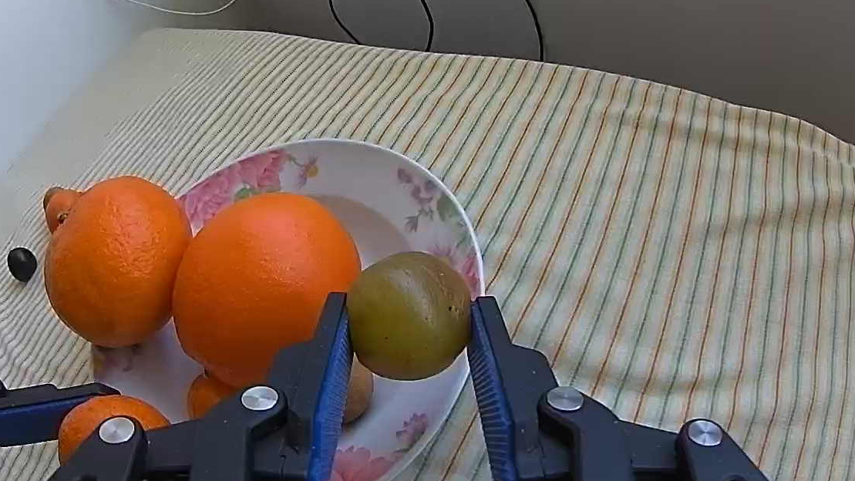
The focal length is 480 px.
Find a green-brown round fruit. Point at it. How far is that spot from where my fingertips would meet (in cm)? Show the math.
Where the fingertips would meet: at (407, 320), depth ~ 12.9 cm
Green-brown round fruit: at (408, 315), depth ~ 10.1 cm
Forward = object depth - fingertip depth = 10.1 - 12.9 = -2.8 cm
Right of the fingertips ~ 0.0 cm
Down from the fingertips ~ -0.9 cm
Distance = sqrt(forward**2 + right**2 + down**2) = sqrt((-2.8)**2 + 0.0**2 + (-0.9)**2) = 2.9 cm
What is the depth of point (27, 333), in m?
0.232
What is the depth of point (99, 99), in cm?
41.5
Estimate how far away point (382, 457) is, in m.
0.129
